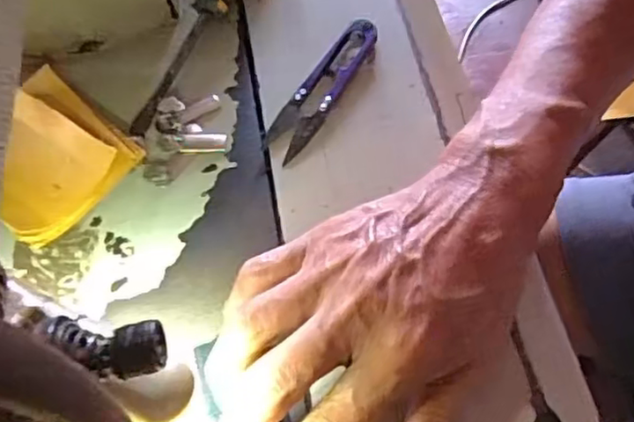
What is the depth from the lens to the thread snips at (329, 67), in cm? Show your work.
Opposite edges: (366, 19), (266, 146)
Physical span across the view ≈ 9.0 cm
Span in pixels = sqrt((366 - 266)^2 + (146 - 19)^2) = 162 px
Focal length ≈ 630 px
Distance from the camera = focal length * physical span / span in pixels = 630 * 9.0 / 162 = 35.0 cm
